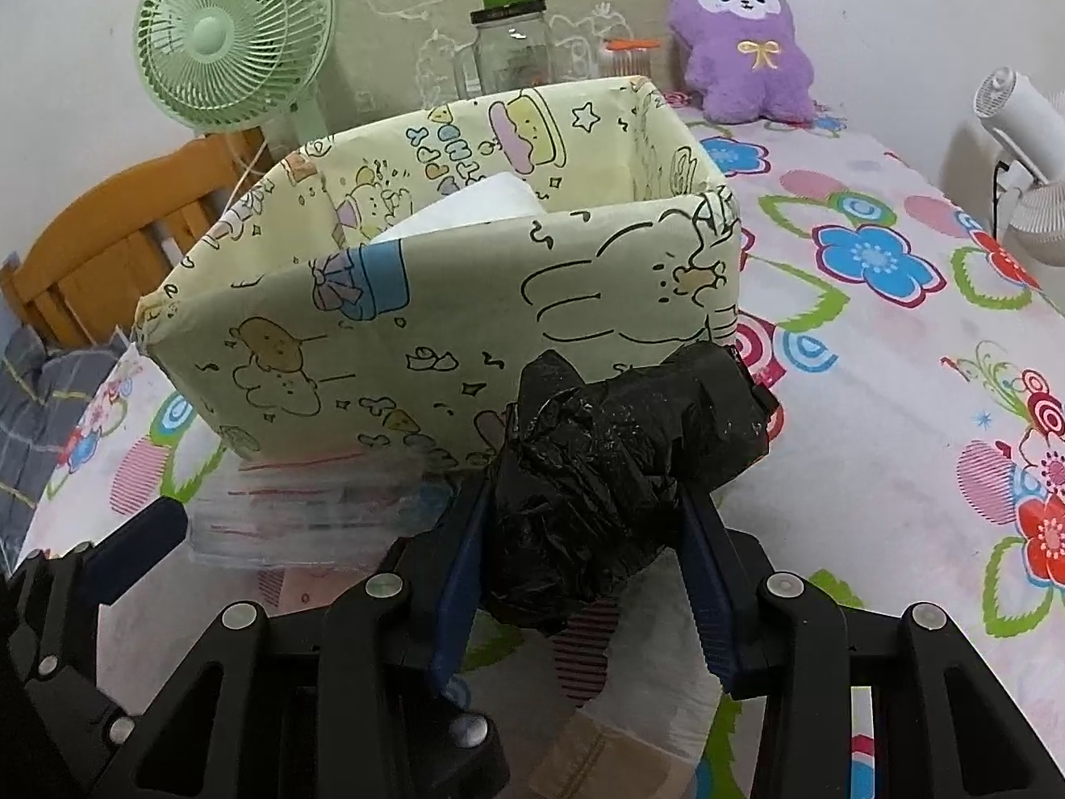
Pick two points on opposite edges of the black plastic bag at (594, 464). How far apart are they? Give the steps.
True span ≈ 5.0 cm
Edges: (519, 387), (671, 543)
Apparent span = √((671 − 519)² + (543 − 387)²) = 218 px
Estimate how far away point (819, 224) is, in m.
0.276
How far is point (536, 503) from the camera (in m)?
0.102
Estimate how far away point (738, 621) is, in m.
0.068
